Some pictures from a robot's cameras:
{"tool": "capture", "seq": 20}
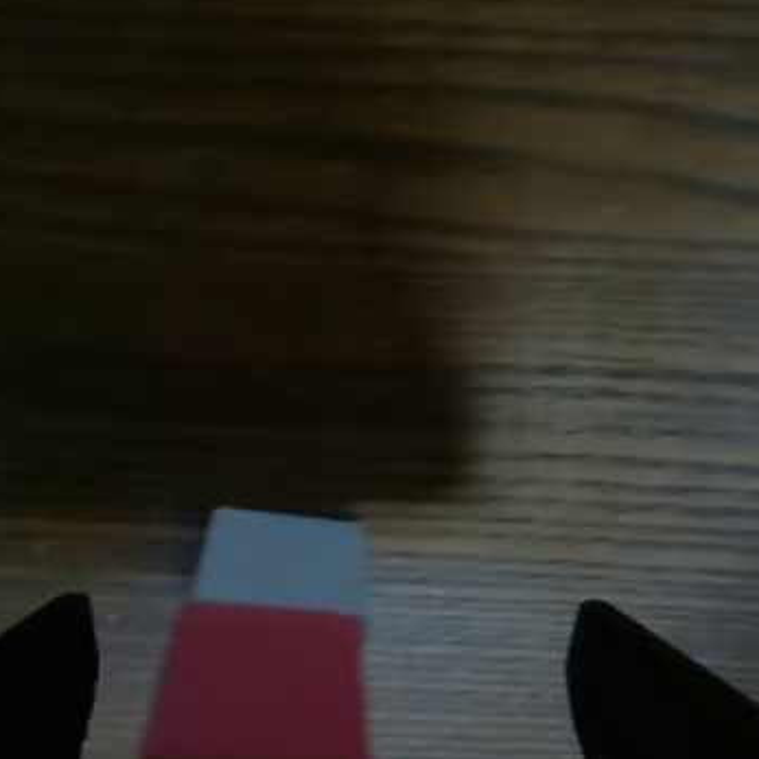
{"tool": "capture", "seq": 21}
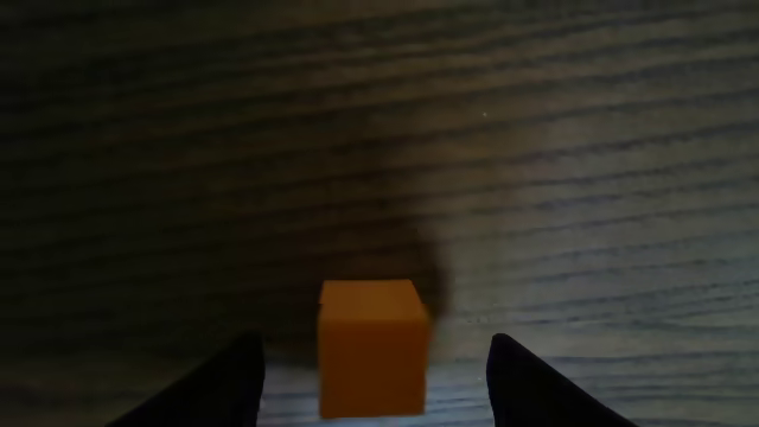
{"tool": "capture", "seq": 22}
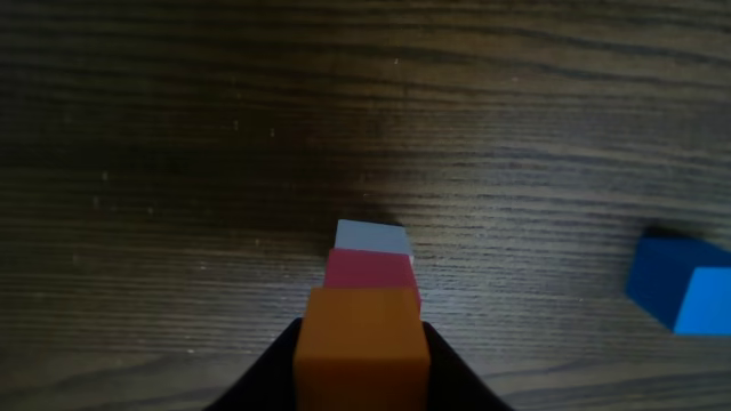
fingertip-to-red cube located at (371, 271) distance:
0.021 m
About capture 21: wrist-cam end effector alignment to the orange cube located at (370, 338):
0.000 m to the left and 0.010 m up
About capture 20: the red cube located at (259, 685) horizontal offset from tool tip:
0.007 m to the left
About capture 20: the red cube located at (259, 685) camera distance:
0.086 m
